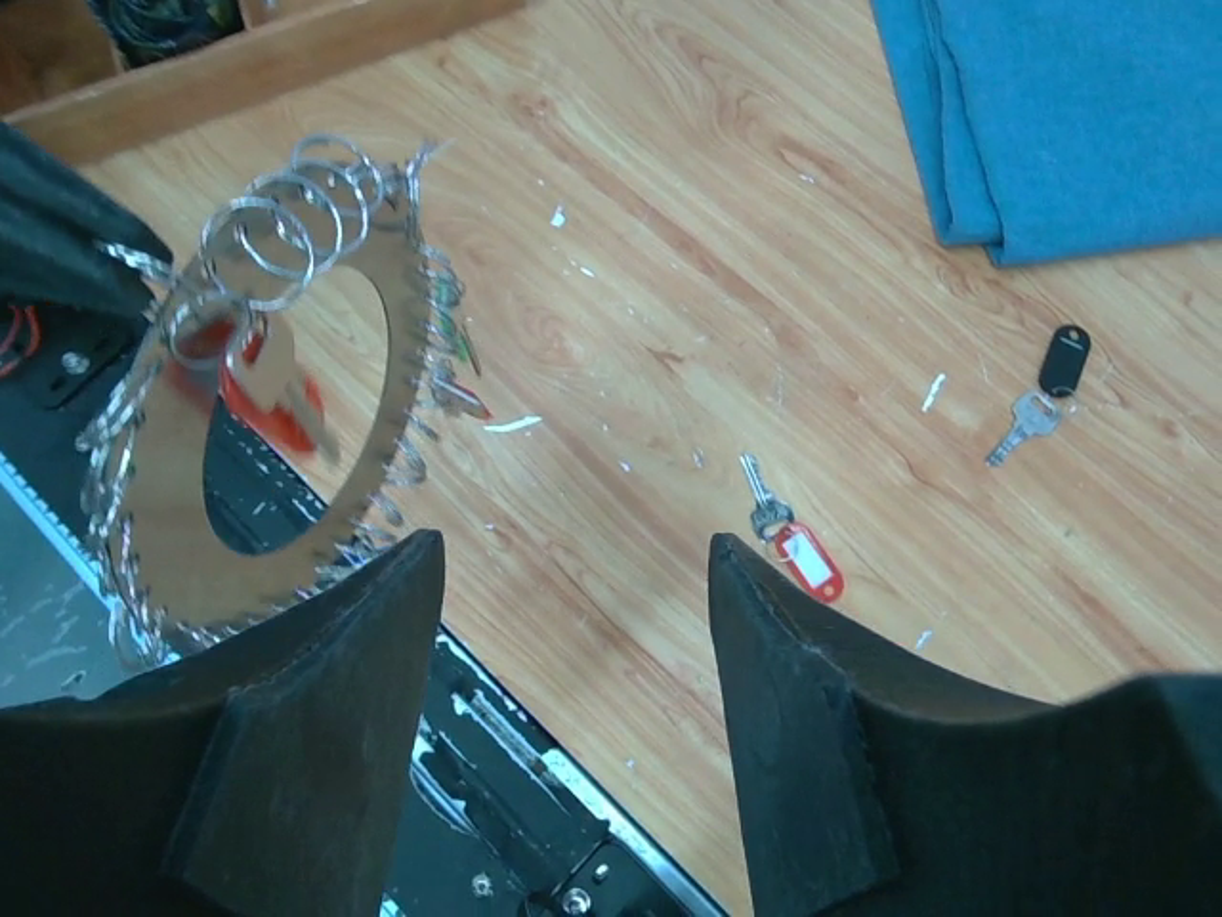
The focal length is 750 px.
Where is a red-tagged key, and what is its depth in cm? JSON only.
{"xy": [795, 543], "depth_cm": 41.8}
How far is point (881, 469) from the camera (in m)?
0.43
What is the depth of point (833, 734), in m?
0.07
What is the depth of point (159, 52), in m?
0.45
